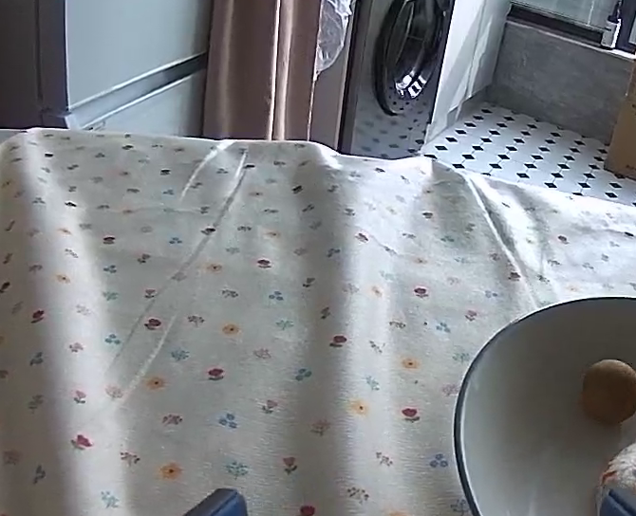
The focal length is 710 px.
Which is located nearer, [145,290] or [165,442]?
[165,442]

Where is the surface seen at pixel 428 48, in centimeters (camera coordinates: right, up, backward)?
(30.8, 61.6, -198.6)

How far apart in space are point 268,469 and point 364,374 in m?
0.06

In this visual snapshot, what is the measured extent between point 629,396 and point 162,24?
0.96 metres

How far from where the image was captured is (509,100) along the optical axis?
279.8cm

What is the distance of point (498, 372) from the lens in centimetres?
26.3

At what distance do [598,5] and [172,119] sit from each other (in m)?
2.11

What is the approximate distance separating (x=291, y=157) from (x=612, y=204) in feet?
0.76

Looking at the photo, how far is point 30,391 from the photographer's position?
0.27 metres

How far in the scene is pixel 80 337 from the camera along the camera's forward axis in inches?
11.76

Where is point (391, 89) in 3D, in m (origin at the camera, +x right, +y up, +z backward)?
(0.191, 0.460, -1.878)

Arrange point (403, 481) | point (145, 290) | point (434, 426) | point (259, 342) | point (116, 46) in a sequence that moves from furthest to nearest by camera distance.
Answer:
point (116, 46), point (145, 290), point (259, 342), point (434, 426), point (403, 481)

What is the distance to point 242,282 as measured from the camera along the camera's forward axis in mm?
357

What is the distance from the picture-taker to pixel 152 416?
0.28 metres

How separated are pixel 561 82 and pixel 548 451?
265.2 cm

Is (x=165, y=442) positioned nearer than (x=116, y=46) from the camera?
Yes

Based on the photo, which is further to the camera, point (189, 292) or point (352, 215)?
point (352, 215)

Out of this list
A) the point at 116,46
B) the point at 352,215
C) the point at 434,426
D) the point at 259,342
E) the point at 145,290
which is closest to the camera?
the point at 434,426

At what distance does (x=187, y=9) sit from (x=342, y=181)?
0.79 meters

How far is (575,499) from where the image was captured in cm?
24.5

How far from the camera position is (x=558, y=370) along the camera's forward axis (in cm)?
28.4

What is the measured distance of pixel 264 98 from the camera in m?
1.24

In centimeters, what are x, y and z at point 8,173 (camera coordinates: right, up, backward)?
(-20.1, 5.8, -42.4)
